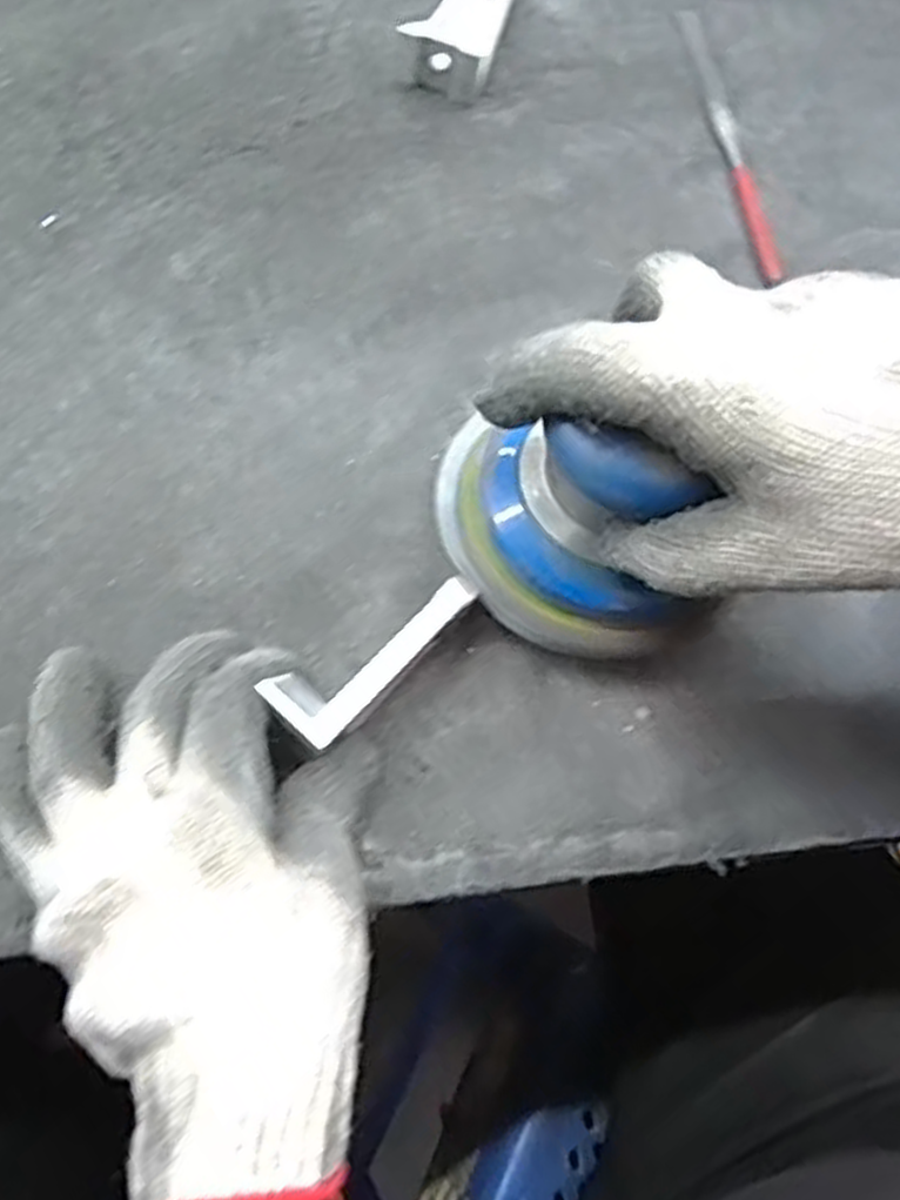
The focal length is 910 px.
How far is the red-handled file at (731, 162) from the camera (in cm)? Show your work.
Edges: (684, 9), (775, 284)
Real size: about 14.3 cm
Apparent size = sqrt((775 - 684)^2 + (284 - 9)^2) = 290 px
Distance from the camera = focal length * real size / apparent size = 910 * 14.3 / 290 = 44.9 cm
